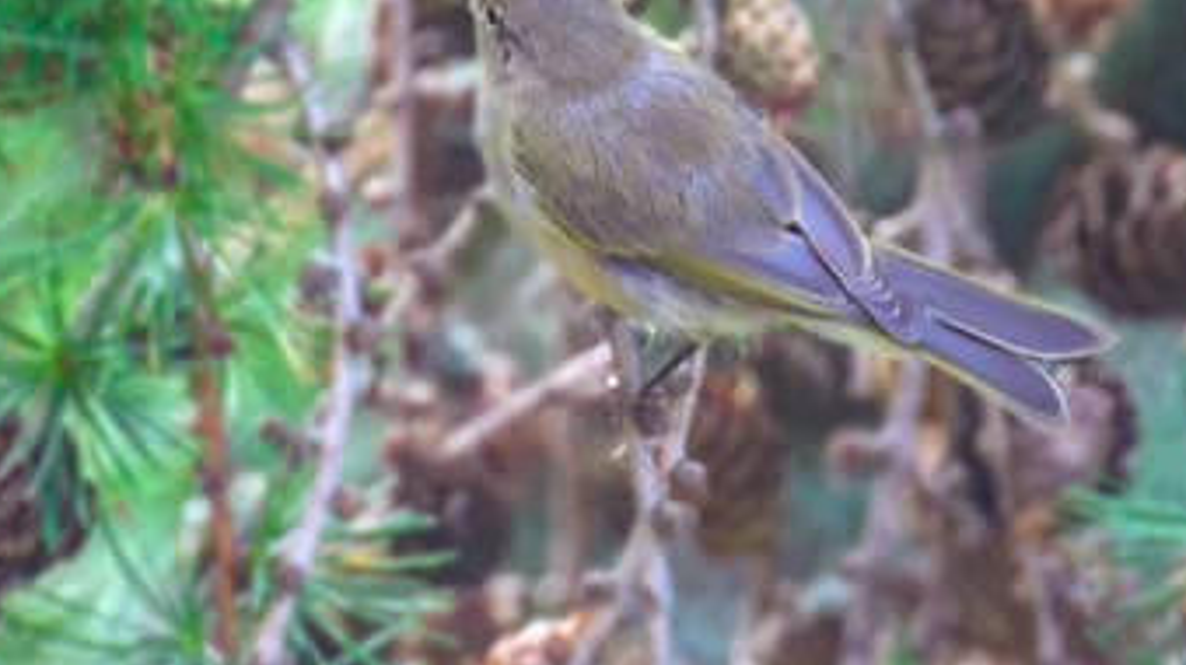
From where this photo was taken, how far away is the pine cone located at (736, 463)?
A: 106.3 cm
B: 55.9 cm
B: 55.9 cm
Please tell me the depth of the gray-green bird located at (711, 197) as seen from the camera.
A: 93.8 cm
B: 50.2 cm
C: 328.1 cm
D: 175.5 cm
B: 50.2 cm
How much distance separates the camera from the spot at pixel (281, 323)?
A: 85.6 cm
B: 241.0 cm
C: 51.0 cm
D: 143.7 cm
C: 51.0 cm
